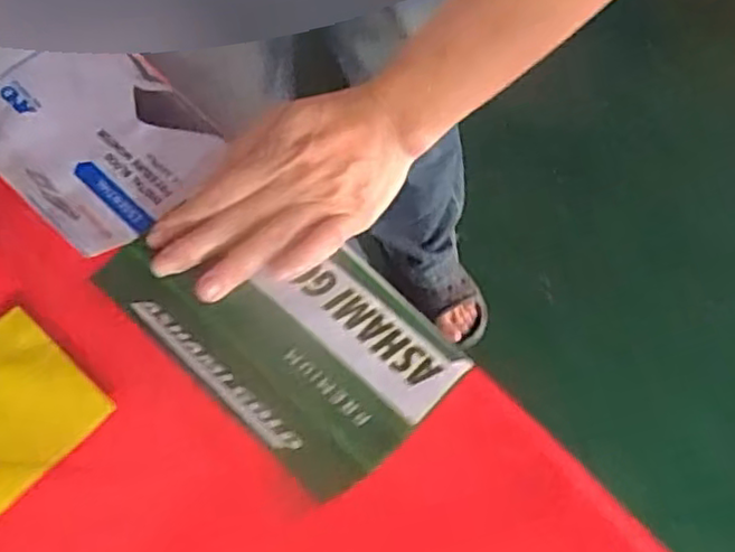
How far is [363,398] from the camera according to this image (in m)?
0.361

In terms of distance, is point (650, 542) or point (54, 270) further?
point (54, 270)

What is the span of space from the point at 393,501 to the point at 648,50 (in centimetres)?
190.2

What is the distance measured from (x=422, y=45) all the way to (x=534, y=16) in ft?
0.205

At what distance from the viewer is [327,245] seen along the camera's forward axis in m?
0.393

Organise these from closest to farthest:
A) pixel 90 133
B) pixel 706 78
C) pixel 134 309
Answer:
1. pixel 134 309
2. pixel 90 133
3. pixel 706 78

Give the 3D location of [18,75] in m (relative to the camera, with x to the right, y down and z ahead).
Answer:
(-0.208, -0.120, 0.457)

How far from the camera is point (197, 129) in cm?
44.5

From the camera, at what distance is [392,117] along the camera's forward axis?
0.417 m

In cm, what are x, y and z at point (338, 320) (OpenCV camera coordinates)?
(-1.4, 2.2, 37.8)

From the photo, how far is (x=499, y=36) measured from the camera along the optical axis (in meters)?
0.383

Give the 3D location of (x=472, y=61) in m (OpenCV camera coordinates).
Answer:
(0.058, -0.117, 0.396)

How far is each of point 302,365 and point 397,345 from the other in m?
0.048

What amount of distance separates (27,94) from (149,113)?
71 millimetres

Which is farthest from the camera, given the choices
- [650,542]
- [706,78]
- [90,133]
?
[706,78]

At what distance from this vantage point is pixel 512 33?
382mm

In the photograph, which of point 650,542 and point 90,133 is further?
point 90,133

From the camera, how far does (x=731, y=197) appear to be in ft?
6.101

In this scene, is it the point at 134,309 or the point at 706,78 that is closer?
the point at 134,309

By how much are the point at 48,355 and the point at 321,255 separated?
0.469ft

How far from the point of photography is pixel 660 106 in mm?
1952

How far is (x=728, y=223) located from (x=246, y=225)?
1790 millimetres

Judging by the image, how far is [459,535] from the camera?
336 mm
